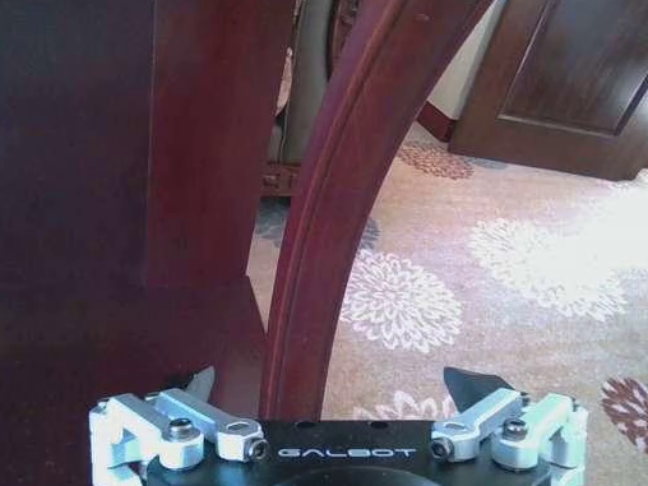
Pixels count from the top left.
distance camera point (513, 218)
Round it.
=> approx. 160 centimetres
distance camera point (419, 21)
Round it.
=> approx. 33 centimetres
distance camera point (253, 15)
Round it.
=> approx. 67 centimetres
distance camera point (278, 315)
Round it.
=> approx. 50 centimetres
